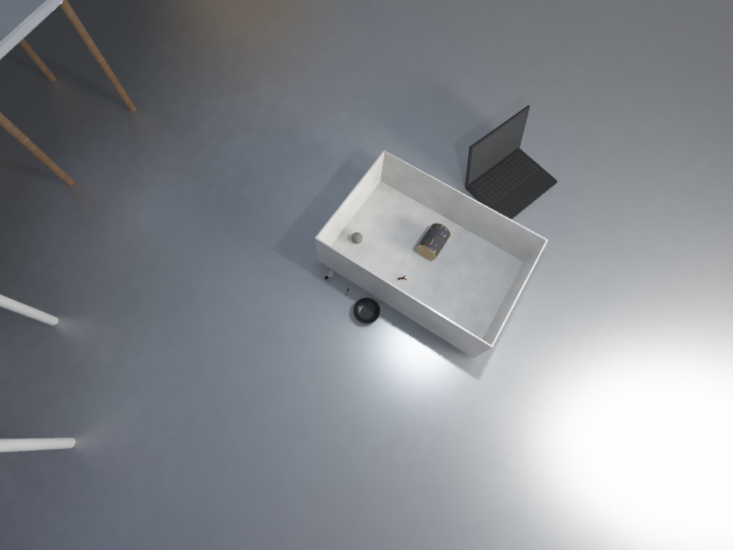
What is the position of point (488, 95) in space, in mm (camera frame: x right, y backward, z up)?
(514, -1670, 758)

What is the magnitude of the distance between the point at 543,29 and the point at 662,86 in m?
0.576

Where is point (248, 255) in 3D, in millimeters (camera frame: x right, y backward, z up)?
(-404, -1343, 66)

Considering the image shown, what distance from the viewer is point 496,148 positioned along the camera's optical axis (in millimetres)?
1442

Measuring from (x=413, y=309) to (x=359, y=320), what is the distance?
0.180 m

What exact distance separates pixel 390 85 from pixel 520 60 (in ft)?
1.987

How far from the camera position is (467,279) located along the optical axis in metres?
1.350

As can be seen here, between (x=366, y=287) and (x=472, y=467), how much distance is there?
613 millimetres

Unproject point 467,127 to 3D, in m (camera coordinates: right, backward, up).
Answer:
(0.409, -1.601, 0.599)

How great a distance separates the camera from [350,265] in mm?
1210

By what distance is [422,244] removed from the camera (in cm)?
131.6

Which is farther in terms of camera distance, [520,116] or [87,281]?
[520,116]

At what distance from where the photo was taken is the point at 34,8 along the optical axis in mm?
1089

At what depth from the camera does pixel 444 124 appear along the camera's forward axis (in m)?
1.600

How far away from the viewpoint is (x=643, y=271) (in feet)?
4.591

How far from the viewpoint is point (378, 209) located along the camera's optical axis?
1.434 metres

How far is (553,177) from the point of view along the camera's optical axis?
151.5 cm

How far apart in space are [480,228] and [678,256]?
729 millimetres

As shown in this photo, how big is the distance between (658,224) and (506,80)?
83.8 cm
